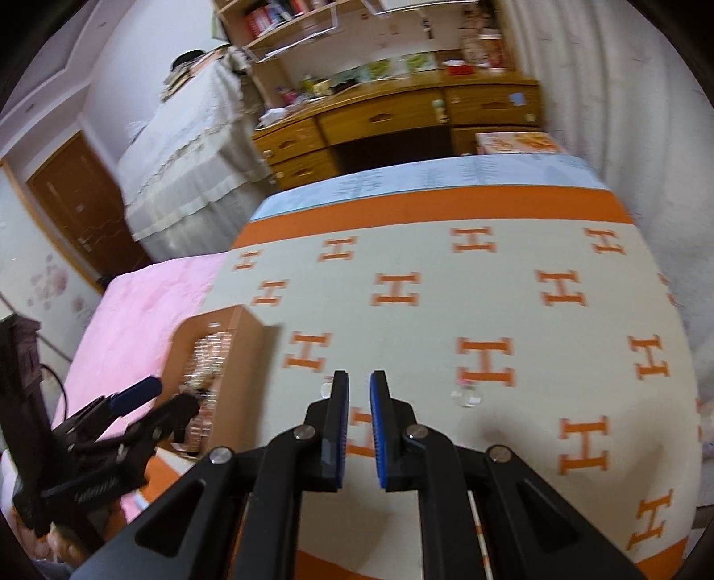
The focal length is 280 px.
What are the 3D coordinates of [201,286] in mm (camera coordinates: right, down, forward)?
(-455, -61, 698)

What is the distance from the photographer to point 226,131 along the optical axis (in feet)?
3.238

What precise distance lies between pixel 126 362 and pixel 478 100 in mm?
1481

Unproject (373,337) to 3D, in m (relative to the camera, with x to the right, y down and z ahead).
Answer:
(0.015, 0.028, 0.258)

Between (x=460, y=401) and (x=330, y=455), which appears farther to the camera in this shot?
(x=460, y=401)

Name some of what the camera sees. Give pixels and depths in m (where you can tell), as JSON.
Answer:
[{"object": "lace-covered bed", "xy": [188, 147]}, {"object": "box", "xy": [241, 353], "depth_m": 0.269}, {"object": "wooden desk", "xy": [402, 111], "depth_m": 0.781}]

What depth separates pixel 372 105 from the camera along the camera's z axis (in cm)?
79.2

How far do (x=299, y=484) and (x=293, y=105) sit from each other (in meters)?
1.399

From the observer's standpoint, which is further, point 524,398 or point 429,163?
point 429,163

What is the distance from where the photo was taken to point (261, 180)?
1.203 meters

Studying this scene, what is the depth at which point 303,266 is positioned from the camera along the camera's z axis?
14.26 inches

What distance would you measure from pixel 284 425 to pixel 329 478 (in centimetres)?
18.8

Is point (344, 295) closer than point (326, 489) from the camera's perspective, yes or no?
No

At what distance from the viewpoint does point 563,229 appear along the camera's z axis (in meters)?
0.247

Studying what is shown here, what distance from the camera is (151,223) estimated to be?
150.1 centimetres

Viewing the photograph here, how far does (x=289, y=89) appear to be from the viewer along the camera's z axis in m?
1.093

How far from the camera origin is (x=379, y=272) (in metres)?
0.306

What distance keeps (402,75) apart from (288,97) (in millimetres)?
597
